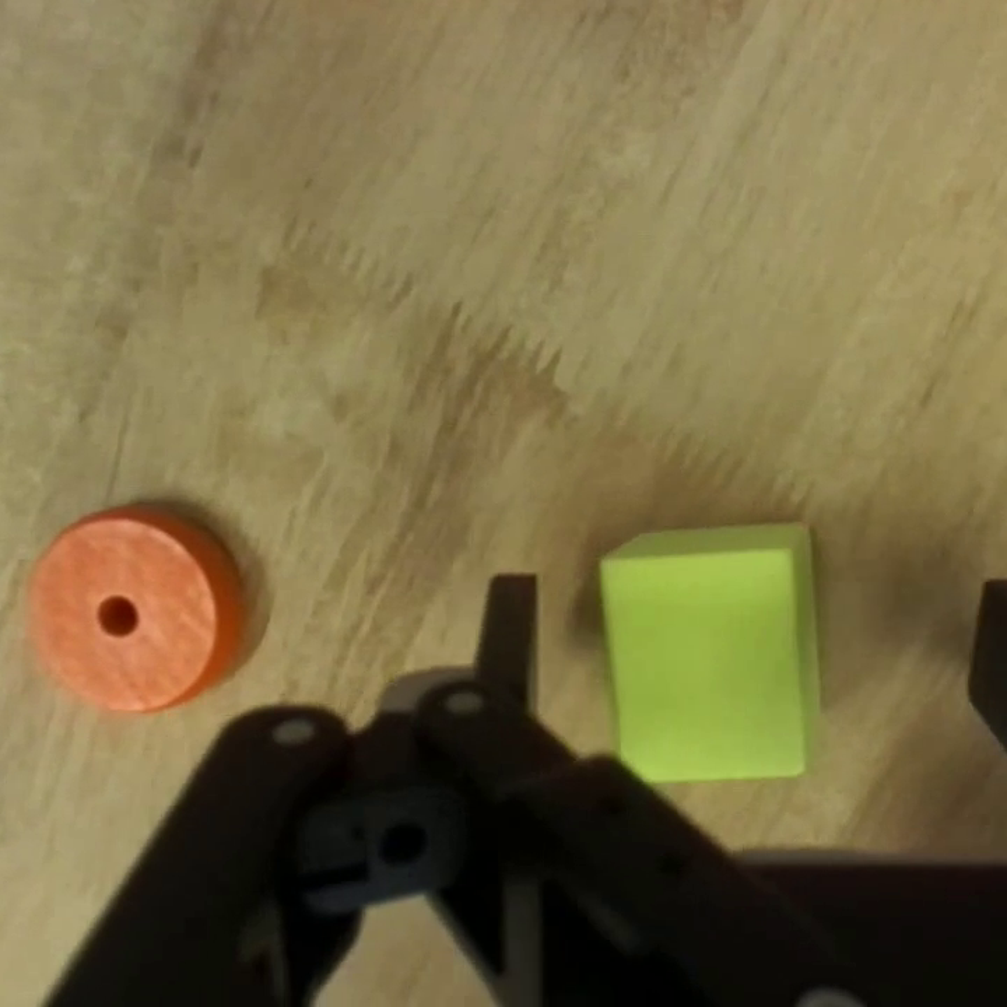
Which is it in the photo: is the green block at 705,589 to the left or to the right of the orange disc?
right

Fingers open to 50 millimeters. Is the orange disc narrow enough for them?
yes

